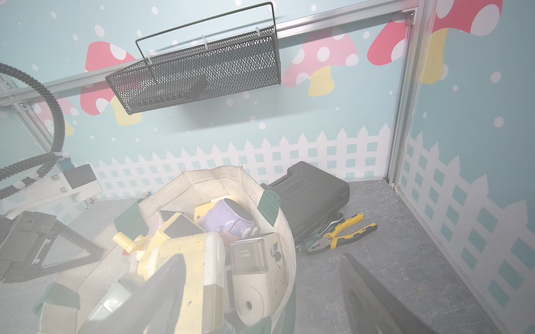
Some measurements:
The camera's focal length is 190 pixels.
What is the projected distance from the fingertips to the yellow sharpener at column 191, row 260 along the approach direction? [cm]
6.0
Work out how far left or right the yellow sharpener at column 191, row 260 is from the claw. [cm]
7.2 left
